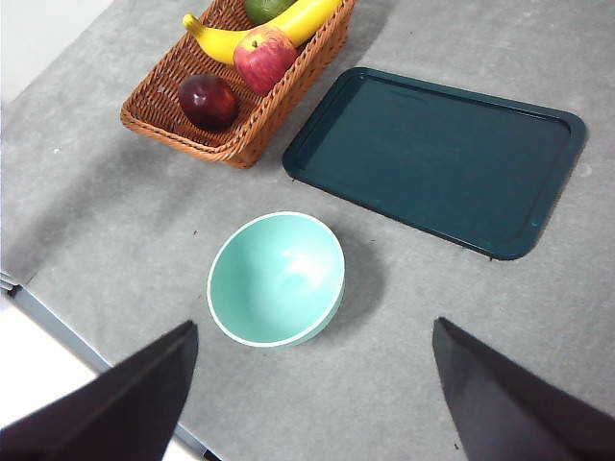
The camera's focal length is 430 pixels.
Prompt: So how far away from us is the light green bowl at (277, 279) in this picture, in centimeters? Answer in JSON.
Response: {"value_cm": 41.6}

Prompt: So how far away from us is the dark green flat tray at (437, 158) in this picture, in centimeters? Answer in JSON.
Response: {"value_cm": 42.8}

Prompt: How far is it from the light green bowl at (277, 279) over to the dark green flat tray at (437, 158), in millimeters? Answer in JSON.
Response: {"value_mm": 197}

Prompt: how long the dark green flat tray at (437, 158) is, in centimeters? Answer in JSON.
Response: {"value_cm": 27.0}

